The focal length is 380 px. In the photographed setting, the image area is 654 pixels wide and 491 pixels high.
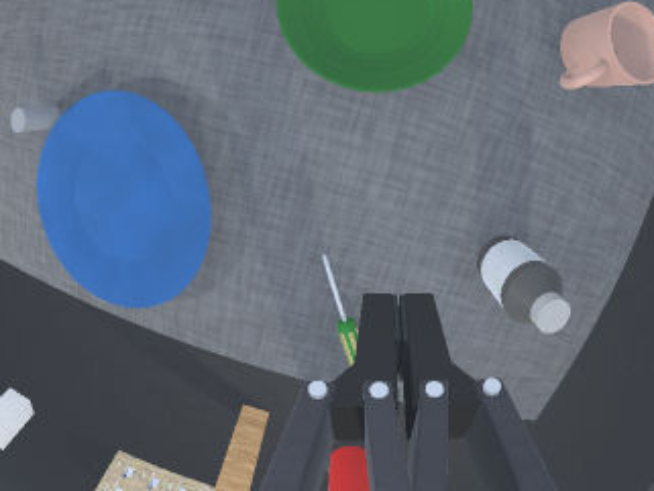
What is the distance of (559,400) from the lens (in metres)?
1.449

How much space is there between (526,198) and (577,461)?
7.198 feet

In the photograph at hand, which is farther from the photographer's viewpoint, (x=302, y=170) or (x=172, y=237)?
(x=172, y=237)

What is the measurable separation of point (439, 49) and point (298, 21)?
0.124m

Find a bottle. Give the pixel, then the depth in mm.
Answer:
[524, 284], 274 mm

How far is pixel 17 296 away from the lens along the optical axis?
1475 mm

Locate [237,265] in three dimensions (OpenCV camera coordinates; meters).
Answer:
(-0.092, 0.021, 0.384)

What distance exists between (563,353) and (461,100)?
0.330m

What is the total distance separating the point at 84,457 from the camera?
185.8 cm

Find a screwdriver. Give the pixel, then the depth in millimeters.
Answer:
(343, 320), 383 millimeters

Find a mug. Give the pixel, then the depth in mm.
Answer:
[630, 45], 249 mm

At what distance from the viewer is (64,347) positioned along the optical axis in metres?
1.540

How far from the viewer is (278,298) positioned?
0.393 metres

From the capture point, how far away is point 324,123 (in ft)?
1.089

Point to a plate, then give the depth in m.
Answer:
(373,5), 0.289 m

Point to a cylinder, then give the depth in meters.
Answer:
(33, 119), 0.301 meters

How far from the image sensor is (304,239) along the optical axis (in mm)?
370

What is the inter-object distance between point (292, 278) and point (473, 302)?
7.56 inches

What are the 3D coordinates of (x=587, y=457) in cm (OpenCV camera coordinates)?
(147.3, 126.0, 160.0)

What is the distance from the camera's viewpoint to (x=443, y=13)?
0.280m
